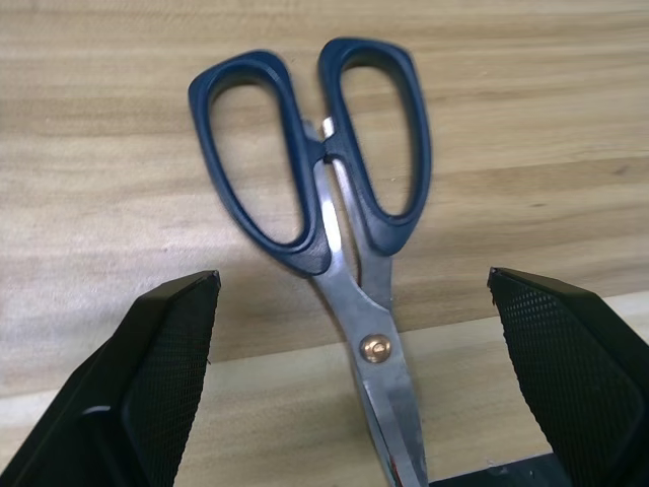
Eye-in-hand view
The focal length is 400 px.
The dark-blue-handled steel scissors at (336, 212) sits 14.3 centimeters from the camera.
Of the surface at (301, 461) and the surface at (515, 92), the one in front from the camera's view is the surface at (301, 461).
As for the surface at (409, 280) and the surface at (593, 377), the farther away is the surface at (409, 280).
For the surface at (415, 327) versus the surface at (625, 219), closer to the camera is the surface at (415, 327).
